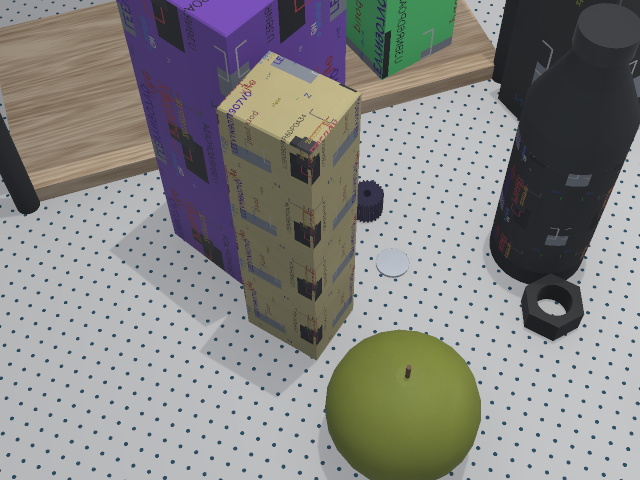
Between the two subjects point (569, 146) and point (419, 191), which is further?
point (419, 191)

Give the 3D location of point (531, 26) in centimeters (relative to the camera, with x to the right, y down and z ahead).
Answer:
(13.3, -13.4, 57.6)

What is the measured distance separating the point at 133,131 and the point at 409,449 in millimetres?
301

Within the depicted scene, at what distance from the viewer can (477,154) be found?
0.623m

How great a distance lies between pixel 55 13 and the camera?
70.5 centimetres

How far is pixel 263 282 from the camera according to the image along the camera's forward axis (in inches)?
19.62

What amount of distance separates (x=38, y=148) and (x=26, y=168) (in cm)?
1.8

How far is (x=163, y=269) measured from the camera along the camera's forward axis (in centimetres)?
57.4

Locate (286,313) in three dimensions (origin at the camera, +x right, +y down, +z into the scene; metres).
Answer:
(-0.019, 0.041, 0.512)

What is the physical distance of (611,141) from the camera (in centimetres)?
45.5

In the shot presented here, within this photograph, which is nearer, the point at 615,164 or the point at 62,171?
the point at 615,164

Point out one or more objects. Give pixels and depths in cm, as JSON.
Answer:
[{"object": "coin", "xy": [392, 262], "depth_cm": 57.3}, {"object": "gear", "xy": [369, 201], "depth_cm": 58.0}]

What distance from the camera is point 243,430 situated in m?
0.514

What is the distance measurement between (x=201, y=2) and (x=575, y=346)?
0.300 m

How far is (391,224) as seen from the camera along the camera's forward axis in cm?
59.2

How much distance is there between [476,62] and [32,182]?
31.6 centimetres

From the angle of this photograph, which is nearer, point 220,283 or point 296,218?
point 296,218

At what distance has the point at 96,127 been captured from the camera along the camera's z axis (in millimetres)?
622
